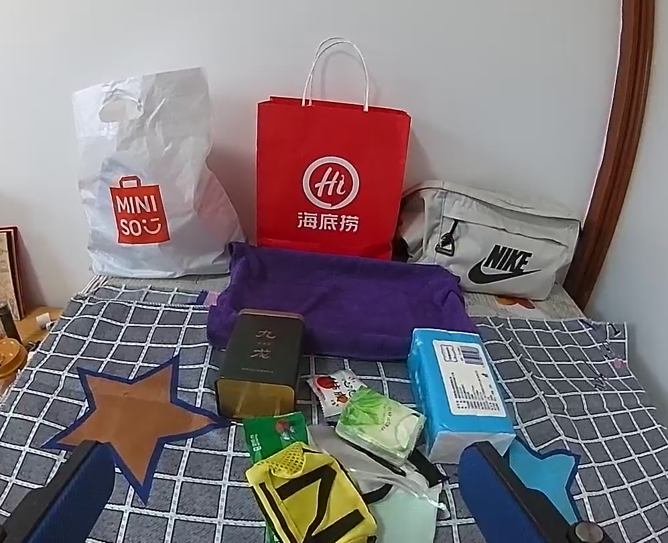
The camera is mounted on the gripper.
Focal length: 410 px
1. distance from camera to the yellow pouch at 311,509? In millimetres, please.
286 millimetres
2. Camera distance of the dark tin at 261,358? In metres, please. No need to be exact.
0.40 metres
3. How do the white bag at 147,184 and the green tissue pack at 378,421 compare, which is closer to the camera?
The green tissue pack
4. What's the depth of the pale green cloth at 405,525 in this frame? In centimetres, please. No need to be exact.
30 centimetres
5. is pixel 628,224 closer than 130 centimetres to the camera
Yes
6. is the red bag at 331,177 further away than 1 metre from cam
No
